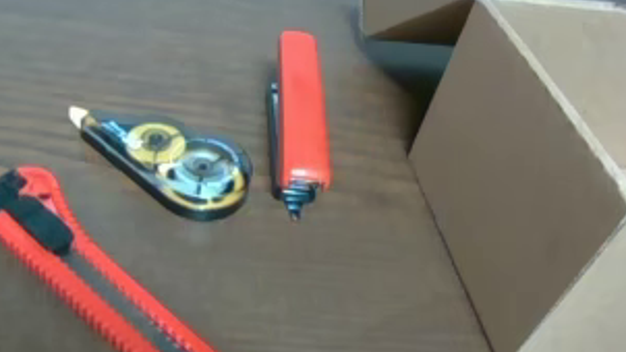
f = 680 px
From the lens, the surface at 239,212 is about 32 cm away.
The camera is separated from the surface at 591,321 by 28 cm.
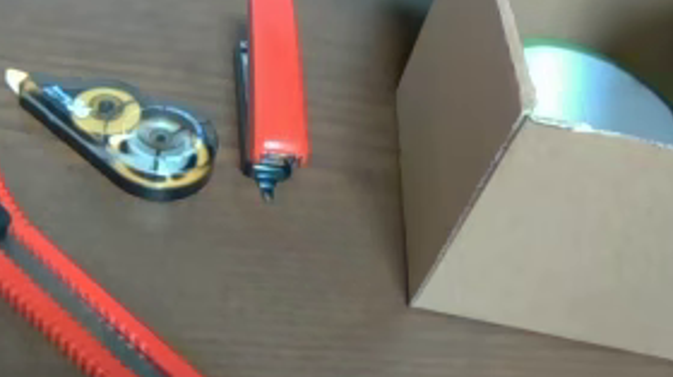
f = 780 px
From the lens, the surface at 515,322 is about 31 cm away.
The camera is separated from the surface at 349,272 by 31 cm.
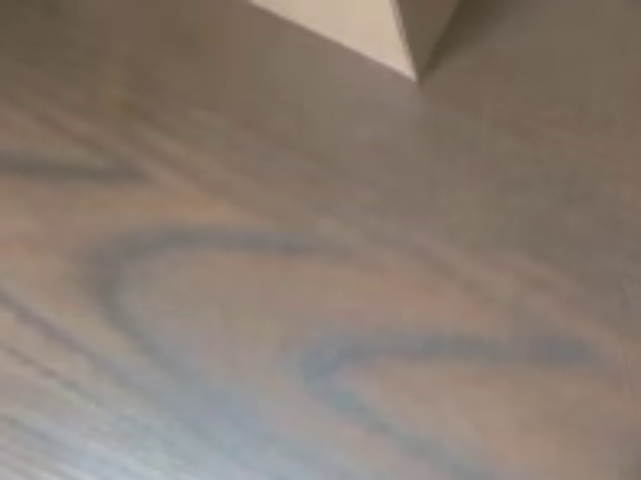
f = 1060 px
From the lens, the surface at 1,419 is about 44 cm away.
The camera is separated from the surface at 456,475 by 40 cm.
